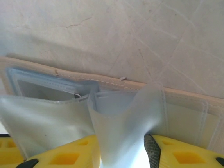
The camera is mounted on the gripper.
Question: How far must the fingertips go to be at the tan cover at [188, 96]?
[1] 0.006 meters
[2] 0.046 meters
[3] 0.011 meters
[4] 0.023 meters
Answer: 2

